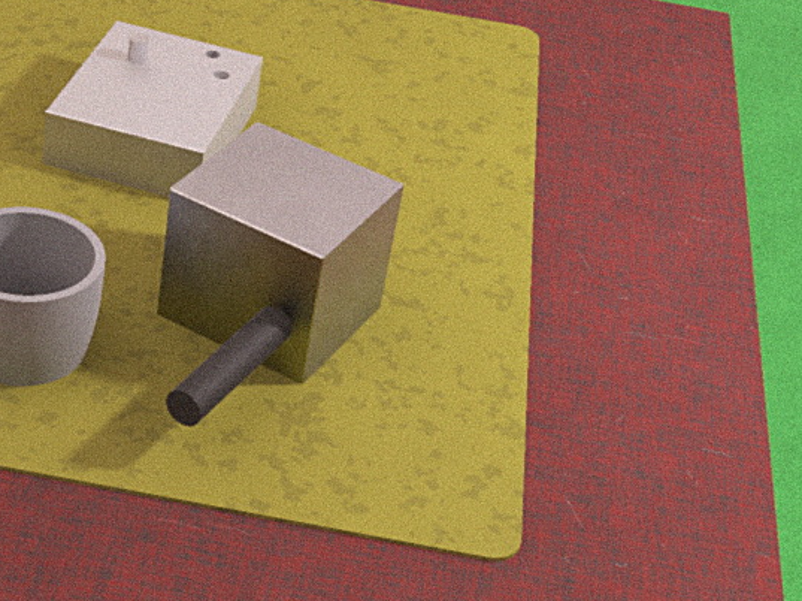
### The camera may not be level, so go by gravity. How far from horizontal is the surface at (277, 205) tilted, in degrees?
0

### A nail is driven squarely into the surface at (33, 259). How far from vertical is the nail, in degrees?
85

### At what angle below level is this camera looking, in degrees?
36

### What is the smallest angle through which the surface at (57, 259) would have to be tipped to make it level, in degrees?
86

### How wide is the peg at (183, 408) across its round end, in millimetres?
15

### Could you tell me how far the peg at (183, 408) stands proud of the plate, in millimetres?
63

